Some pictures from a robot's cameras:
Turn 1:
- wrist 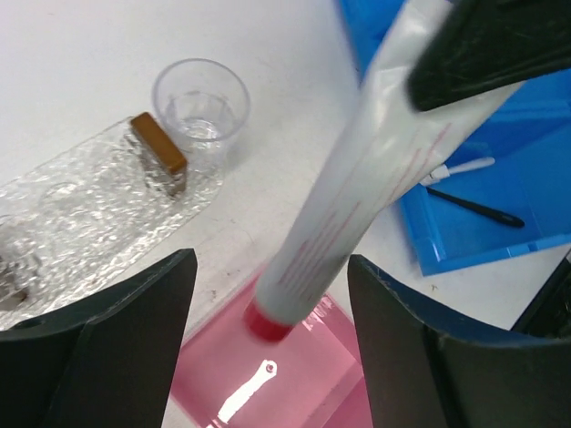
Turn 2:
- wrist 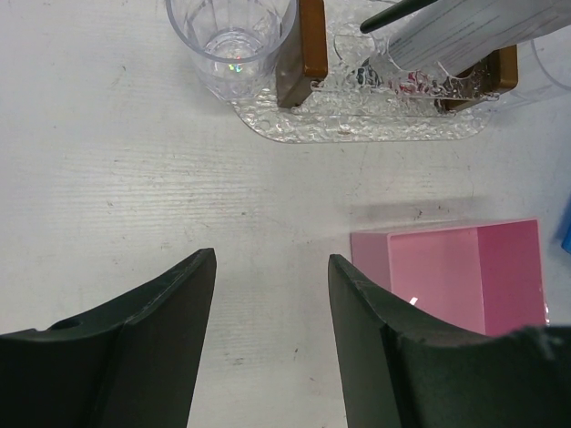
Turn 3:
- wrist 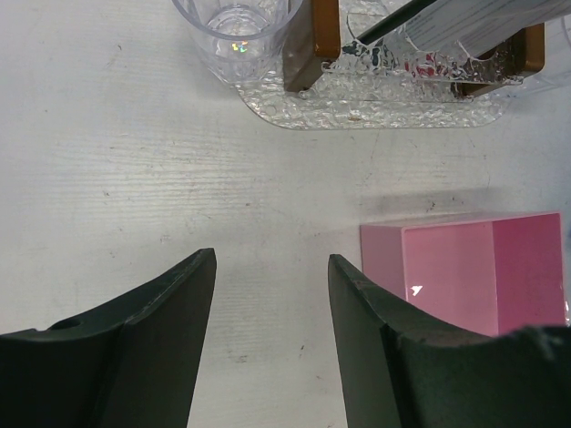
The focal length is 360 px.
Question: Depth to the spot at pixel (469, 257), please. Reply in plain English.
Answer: Roughly 35 cm.

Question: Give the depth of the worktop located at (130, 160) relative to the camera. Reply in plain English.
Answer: 28 cm.

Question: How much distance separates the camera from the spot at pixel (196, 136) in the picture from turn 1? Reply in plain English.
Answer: 39 cm.

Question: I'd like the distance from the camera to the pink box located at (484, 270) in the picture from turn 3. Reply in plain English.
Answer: Somewhere near 36 cm.

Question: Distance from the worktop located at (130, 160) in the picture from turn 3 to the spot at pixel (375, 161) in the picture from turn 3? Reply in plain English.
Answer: approx 21 cm

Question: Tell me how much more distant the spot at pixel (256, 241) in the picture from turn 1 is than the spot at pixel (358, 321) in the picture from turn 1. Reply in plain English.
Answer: 26 cm.

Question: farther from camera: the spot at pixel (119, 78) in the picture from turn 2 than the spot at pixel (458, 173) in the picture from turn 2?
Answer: No.

